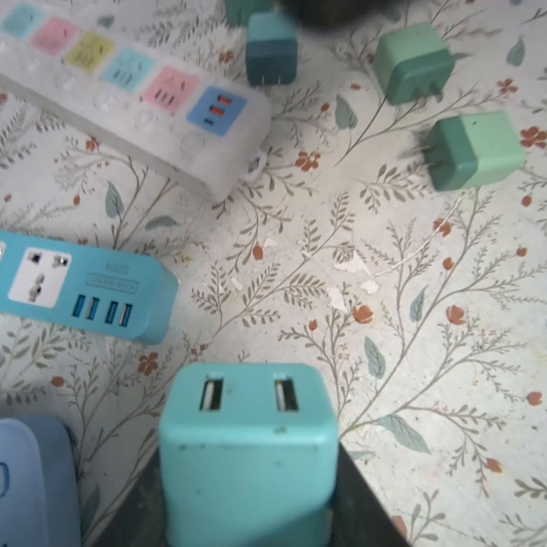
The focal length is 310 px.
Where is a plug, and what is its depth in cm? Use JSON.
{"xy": [247, 450], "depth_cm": 6.6}
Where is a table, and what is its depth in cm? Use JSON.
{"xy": [425, 332], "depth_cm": 19.3}
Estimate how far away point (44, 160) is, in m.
0.262
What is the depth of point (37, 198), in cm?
25.1
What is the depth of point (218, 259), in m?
0.221
